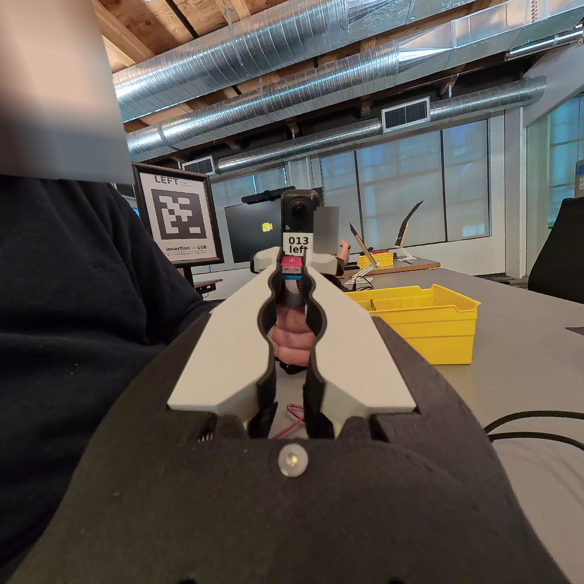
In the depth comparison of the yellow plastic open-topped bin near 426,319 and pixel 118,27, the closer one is the yellow plastic open-topped bin near 426,319.
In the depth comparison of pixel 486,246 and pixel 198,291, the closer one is pixel 198,291.
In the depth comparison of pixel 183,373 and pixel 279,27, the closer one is pixel 183,373.
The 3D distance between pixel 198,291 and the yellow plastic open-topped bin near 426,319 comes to 3.0 m.
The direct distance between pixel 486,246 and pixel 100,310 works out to 5.8 m.
